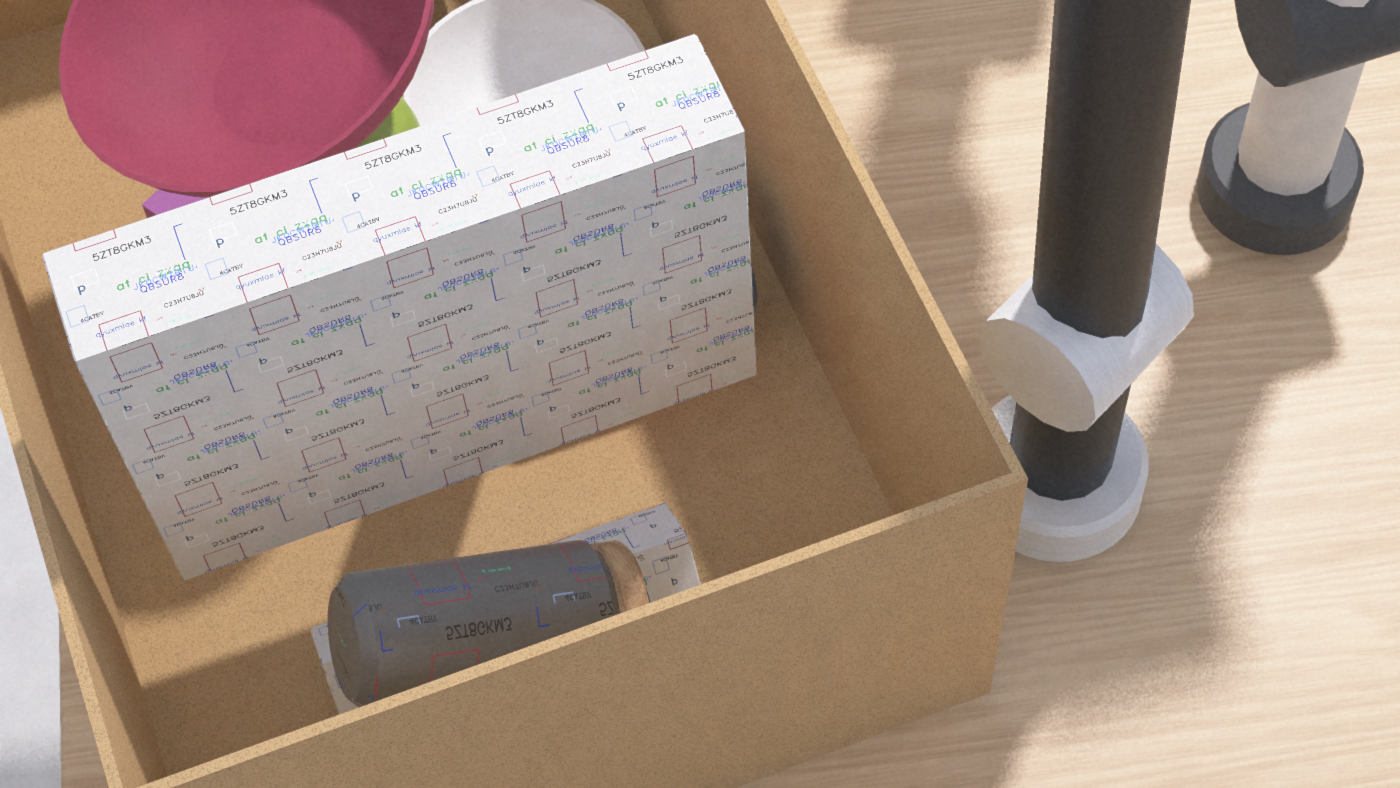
**From this vantage point, how far off is the jar at (470,611)? No need to be exact. Spell it out.**
forty-five inches

**Compute the depth of the box at (420,306) in camera coordinates. No need to be exact. Spell it out.**
forty-two inches

**Please compute the straight-line distance between the spot at pixel (116,573) and the box at (420,306). No need to be exact. Spell it out.**
thirteen inches

